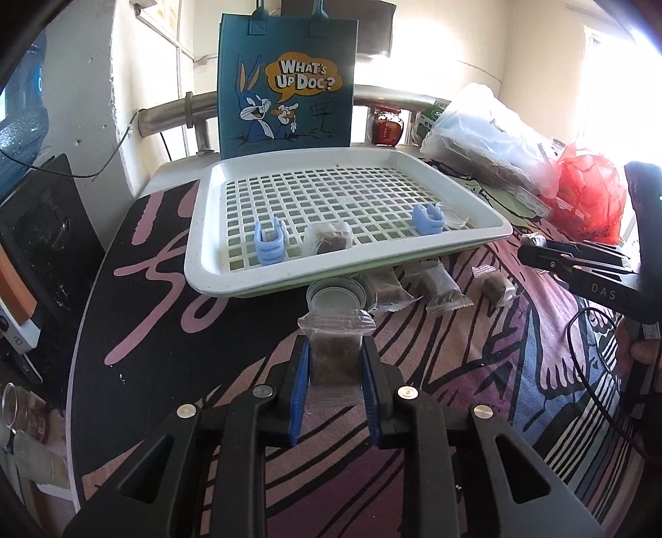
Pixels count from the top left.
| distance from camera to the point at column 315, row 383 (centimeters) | 11.3 |
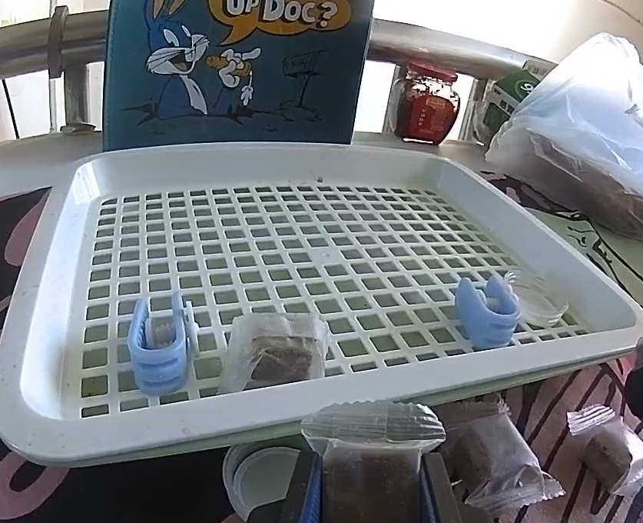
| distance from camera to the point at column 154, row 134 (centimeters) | 42.6 |
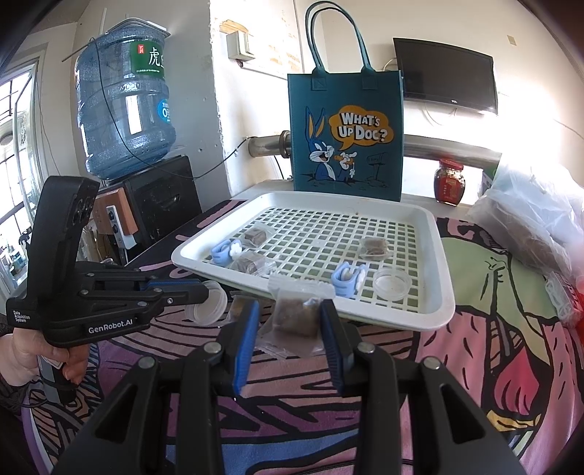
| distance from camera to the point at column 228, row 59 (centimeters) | 43.8 |
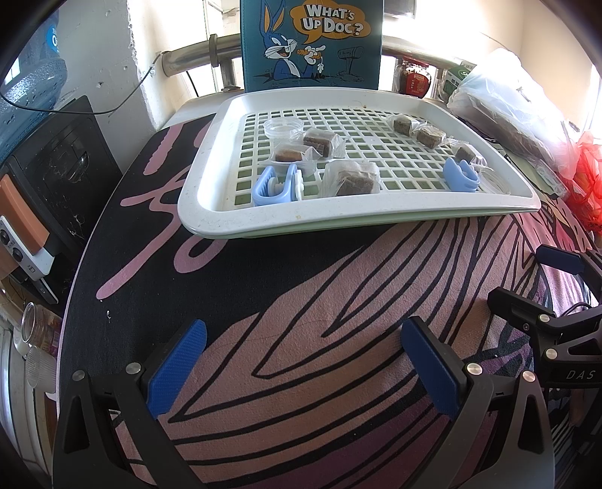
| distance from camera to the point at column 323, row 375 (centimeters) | 9.9 |
